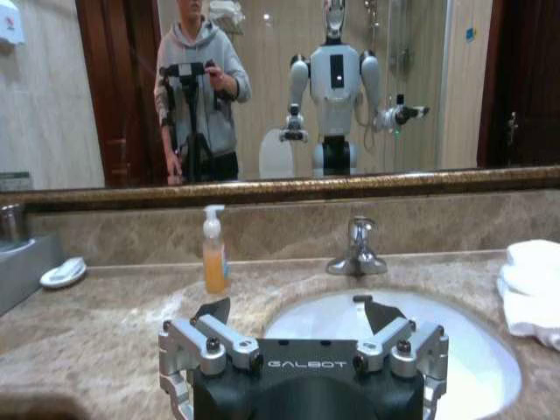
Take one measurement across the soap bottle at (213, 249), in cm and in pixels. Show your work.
Real span ≈ 4.3 cm
Endpoints: (203, 250), (224, 249)
Span in pixels = sqrt((224 - 203)^2 + (250 - 249)^2) = 21 px
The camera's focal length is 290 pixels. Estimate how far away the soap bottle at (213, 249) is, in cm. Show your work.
Distance from the camera = focal length * real span / span in pixels = 290 * 4.3 / 21 = 59.4 cm
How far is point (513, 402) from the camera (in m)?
0.35
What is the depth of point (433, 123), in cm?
220.3
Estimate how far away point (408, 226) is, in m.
0.69
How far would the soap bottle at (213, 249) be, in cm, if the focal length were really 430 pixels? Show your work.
Distance from the camera = focal length * real span / span in pixels = 430 * 4.3 / 21 = 88.0 cm
